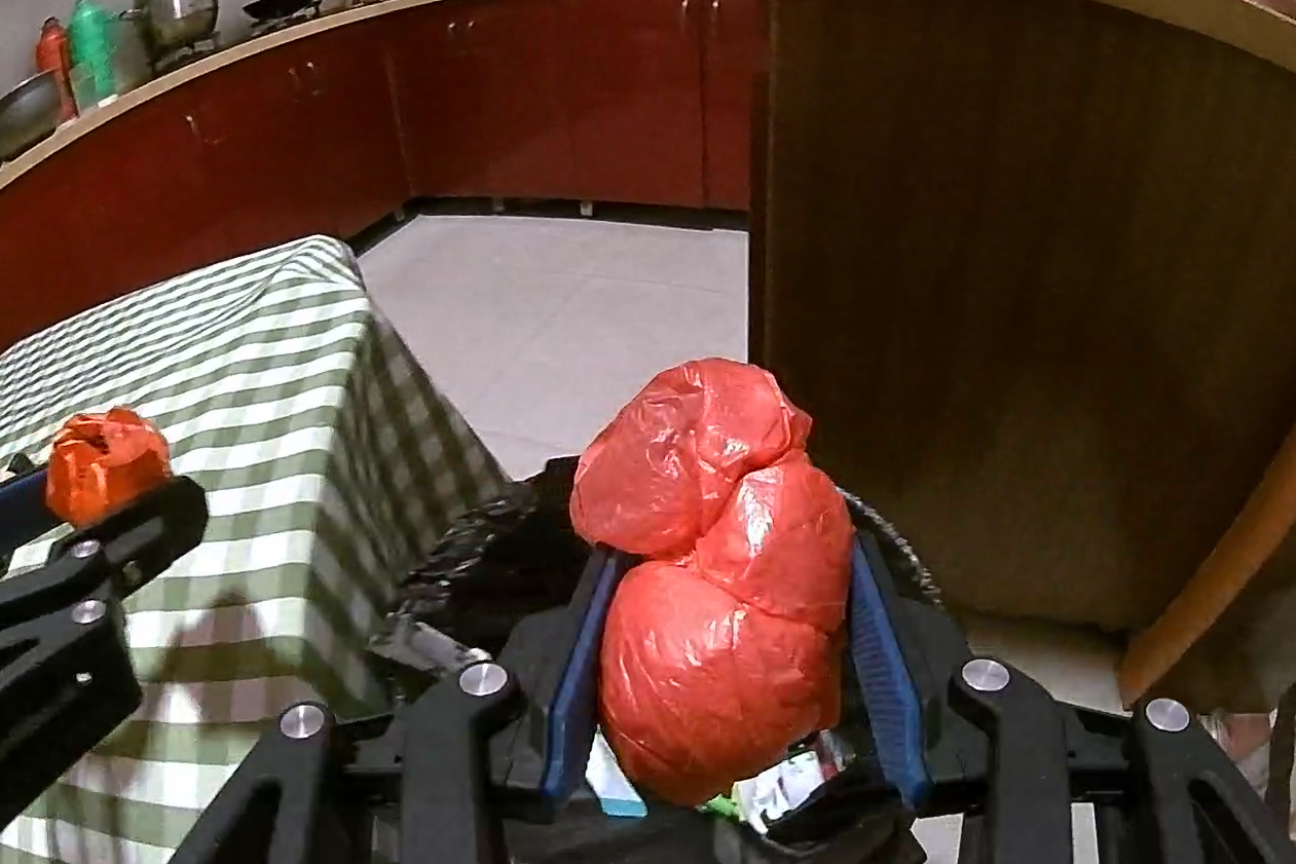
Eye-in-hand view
**Question:** In this photo, with respect to the striped cloth located at (331, 459), does the red plastic bag located at (657, 479) appear left or right?
**Answer:** right

**Question:** Does sliding the red plastic bag located at (657, 479) across to the striped cloth located at (331, 459) bring it closer to the camera or take it farther from the camera?
**Answer:** farther

